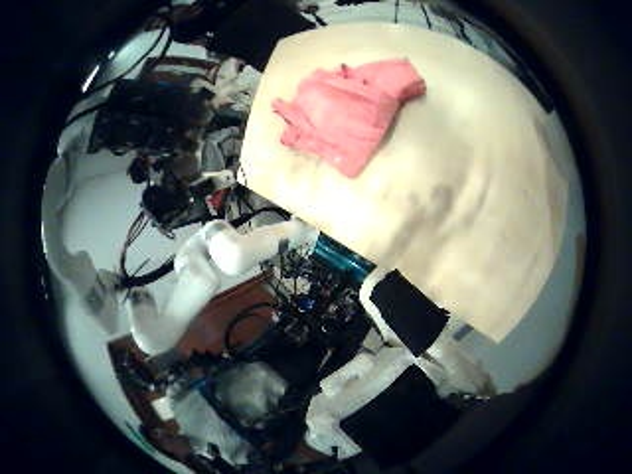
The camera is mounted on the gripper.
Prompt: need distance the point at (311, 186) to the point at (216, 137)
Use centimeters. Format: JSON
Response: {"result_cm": 113.8}

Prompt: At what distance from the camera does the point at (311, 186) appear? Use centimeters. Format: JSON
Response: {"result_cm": 44.1}

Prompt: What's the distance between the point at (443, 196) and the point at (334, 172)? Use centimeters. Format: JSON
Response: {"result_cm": 27.5}

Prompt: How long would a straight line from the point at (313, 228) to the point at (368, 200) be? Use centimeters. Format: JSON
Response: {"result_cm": 22.4}

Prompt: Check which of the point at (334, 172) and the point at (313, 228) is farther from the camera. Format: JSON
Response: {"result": "point at (313, 228)"}

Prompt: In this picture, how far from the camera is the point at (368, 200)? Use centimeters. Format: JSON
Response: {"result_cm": 35.2}

